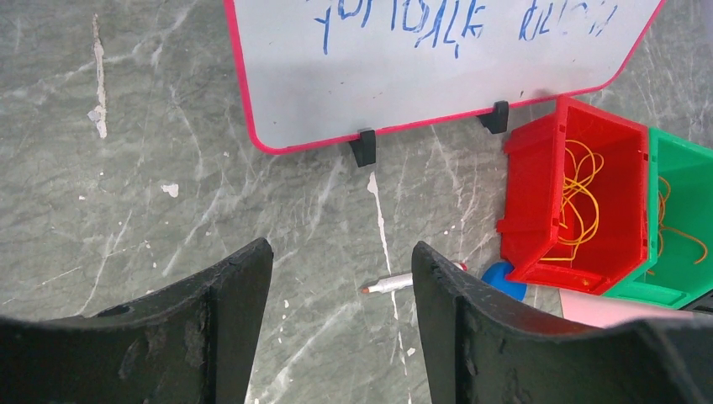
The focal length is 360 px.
Relative to the end effector, the marker at (392, 284) falls on the right.
Measured along the approach axis, the fingertips are short of the marker at (392, 284) by 0.075 m.
The distance separating the whiteboard at (352, 66) from the fingertips is 0.176 m.
